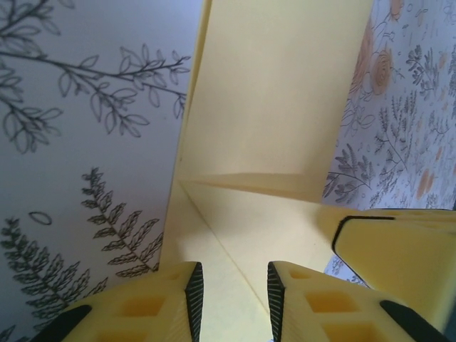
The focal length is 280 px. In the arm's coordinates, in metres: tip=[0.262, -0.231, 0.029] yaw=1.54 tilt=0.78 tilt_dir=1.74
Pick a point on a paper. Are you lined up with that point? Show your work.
Paper: pixel (277, 107)
Going straight down, the gripper lands at: (205, 253)
Gap right in the picture ≈ 0.037 m
Gap up in the picture ≈ 0.051 m
Picture right, in the arm's axes = (cos(yaw), sin(yaw)) = (cos(1.54), sin(1.54)) = (0.031, 1.000)
Picture up, in the arm's axes = (-sin(yaw), cos(yaw)) = (-1.000, 0.031)
Move = gap right × picture right + gap up × picture up = 0.037 × (0.031, 1.000) + 0.051 × (-1.000, 0.031) = (-0.050, 0.039) m
Target = tip + move = (0.262, -0.231) + (-0.050, 0.039) = (0.212, -0.192) m
Length of the move = √((-0.050)² + 0.039²) = 0.063 m
Lined up (within 0.02 m)? 0.063 ≥ 0.02, so no
